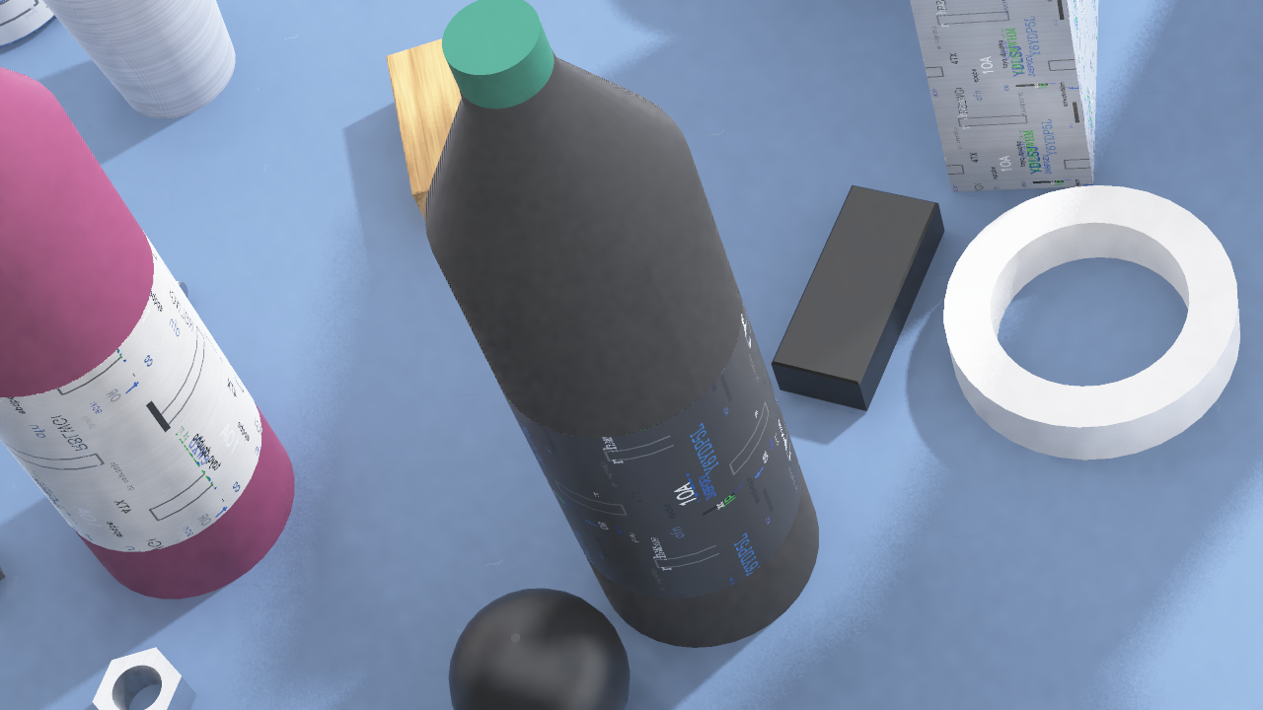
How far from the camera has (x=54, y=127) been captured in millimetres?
899

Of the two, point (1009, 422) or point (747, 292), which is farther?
point (747, 292)

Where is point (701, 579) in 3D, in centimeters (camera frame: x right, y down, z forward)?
(2.5, 8.1, 96.1)

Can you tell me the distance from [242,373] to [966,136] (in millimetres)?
322

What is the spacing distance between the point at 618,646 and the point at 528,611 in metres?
0.037

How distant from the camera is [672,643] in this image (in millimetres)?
1007

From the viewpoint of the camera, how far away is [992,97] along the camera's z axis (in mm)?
1037

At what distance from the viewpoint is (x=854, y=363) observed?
1033 millimetres

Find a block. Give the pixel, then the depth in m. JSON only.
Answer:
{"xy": [858, 297], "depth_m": 1.050}

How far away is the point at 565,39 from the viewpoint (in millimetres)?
1189

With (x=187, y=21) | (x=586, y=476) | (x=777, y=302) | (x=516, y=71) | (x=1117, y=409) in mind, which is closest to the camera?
(x=516, y=71)

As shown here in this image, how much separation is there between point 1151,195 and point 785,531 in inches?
8.10

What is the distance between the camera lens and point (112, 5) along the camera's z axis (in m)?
1.141

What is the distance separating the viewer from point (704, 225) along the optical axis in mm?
843

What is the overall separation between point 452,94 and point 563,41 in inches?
2.69

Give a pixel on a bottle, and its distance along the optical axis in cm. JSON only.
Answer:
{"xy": [618, 334], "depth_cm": 83.3}

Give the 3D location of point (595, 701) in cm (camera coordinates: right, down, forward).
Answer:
(-1.3, 12.4, 94.9)

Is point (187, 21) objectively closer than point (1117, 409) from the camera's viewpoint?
No

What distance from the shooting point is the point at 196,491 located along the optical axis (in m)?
1.021
